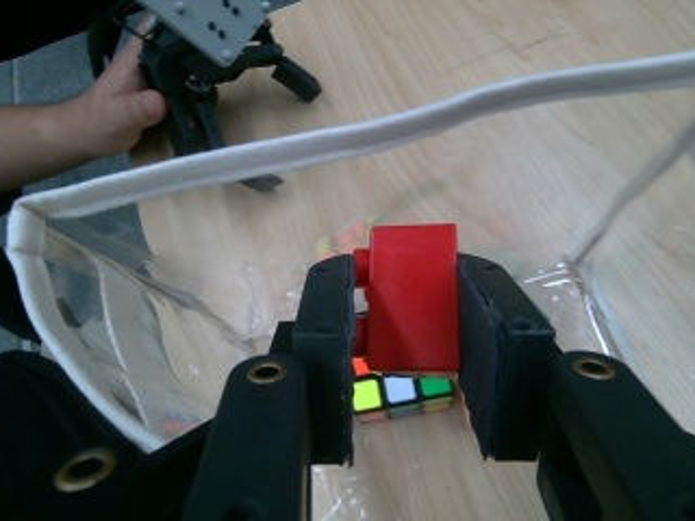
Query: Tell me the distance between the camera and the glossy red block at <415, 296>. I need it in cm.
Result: 9.7
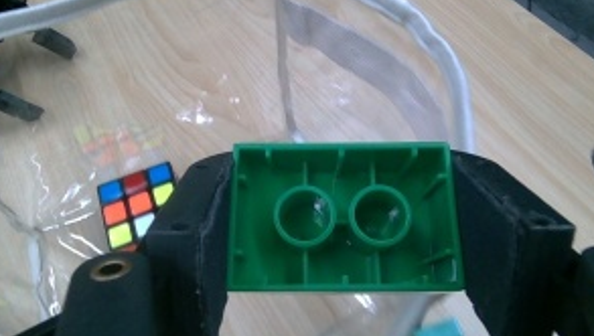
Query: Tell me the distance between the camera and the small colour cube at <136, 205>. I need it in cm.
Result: 31.6
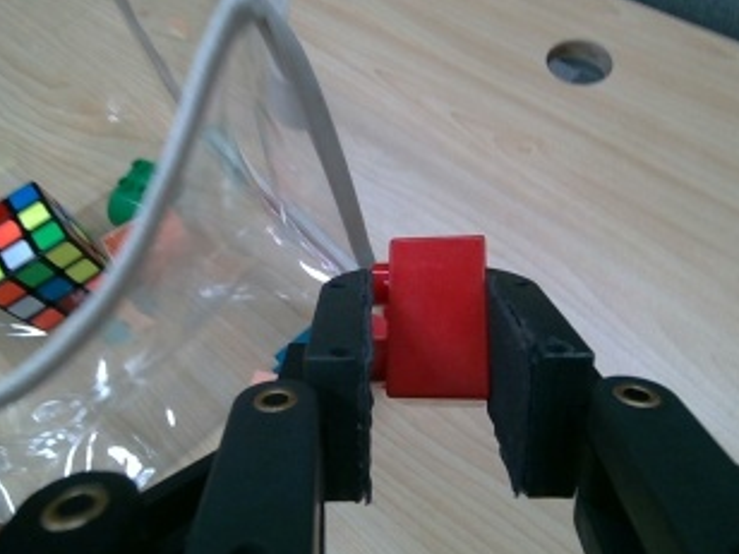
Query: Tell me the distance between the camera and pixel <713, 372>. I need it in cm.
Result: 28.2
